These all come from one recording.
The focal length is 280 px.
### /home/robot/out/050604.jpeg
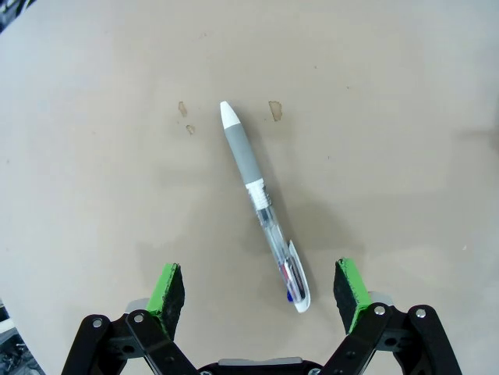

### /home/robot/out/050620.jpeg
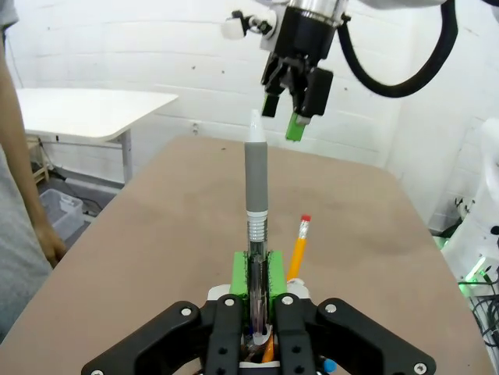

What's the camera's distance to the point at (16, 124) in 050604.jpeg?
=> 7.4 inches.
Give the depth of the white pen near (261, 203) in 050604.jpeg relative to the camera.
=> 6.5 inches.
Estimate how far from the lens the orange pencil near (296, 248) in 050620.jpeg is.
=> 7.9 inches.
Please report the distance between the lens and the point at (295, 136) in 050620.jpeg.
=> 14.0 inches.
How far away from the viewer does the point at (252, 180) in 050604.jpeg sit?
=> 6.4 inches.
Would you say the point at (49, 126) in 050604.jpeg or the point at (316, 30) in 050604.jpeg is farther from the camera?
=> The point at (49, 126) in 050604.jpeg.
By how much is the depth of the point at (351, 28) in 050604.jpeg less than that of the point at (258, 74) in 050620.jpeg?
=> 51.7 inches.
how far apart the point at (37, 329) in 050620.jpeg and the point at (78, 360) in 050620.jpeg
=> 2.5 inches.
